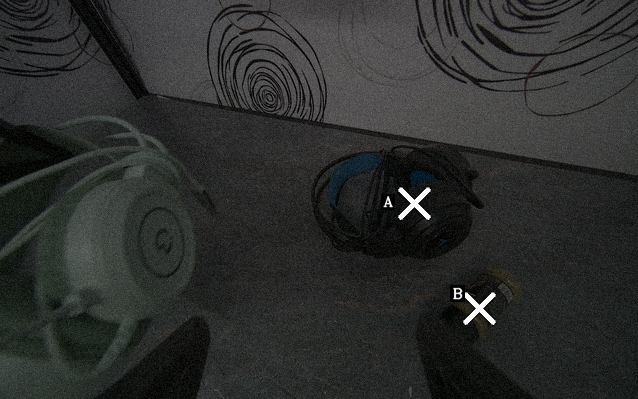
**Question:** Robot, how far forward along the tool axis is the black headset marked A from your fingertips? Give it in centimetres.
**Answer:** It's 16.8 centimeters.

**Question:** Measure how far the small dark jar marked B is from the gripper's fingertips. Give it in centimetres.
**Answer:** It's 24.3 centimeters.

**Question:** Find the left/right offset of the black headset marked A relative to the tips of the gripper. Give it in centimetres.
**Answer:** From here, 12.3 centimeters to the right.

